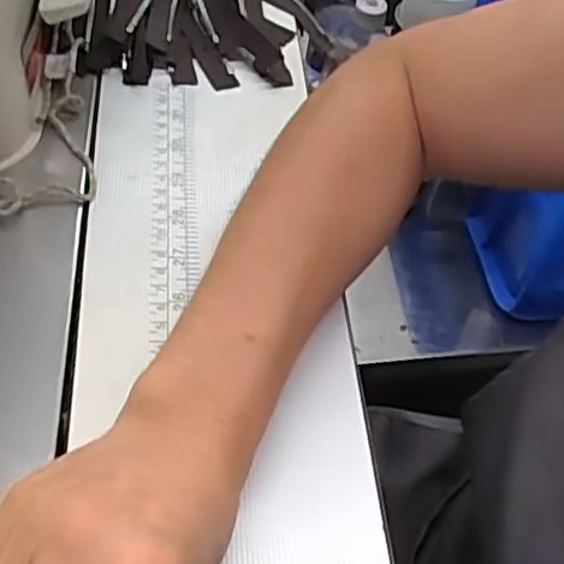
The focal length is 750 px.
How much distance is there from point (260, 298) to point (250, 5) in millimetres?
259

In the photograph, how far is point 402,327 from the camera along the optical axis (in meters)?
0.654

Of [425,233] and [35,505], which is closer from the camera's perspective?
[35,505]

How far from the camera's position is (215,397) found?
266 millimetres

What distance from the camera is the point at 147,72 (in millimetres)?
424

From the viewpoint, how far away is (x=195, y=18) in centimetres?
45.5

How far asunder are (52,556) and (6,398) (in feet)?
1.307

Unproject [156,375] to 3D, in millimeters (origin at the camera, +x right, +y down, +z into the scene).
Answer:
(-45, 33, 268)

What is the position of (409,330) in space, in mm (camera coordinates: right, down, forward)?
(107, 40, 653)

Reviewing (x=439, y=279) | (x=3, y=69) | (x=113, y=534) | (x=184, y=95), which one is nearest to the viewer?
(x=113, y=534)

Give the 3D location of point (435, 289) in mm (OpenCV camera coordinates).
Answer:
(135, 6, 678)

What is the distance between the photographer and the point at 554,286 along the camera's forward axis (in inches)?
26.03

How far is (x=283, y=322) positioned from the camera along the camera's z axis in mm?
287

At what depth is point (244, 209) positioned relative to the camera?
0.315 meters

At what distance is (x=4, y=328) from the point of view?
0.537 metres

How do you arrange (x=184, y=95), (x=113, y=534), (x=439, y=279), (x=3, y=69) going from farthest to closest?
1. (x=439, y=279)
2. (x=184, y=95)
3. (x=3, y=69)
4. (x=113, y=534)

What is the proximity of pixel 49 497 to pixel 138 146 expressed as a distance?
0.219 m

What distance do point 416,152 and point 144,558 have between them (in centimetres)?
20.8

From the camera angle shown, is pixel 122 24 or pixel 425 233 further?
pixel 425 233

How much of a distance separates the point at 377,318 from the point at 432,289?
6.3 centimetres

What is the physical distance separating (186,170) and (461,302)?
0.364m

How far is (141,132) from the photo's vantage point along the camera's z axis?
398 mm

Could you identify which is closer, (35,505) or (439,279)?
(35,505)
